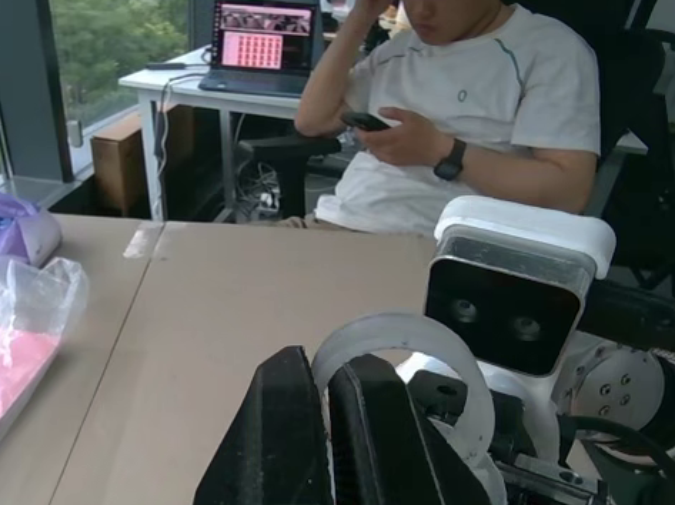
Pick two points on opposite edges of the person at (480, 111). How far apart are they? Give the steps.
Real span: about 56.4 cm
Opposite edges: (297, 111), (598, 111)
Span in the image = 598 - 297 = 301 px
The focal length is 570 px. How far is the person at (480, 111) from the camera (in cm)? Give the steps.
Distance from the camera = focal length * real span / span in the image = 570 * 56.4 / 301 = 106.8 cm
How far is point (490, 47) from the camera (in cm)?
96.6
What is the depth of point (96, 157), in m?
1.483
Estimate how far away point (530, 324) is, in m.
0.156
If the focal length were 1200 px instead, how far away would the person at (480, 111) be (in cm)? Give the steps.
Distance from the camera = focal length * real span / span in the image = 1200 * 56.4 / 301 = 224.9 cm
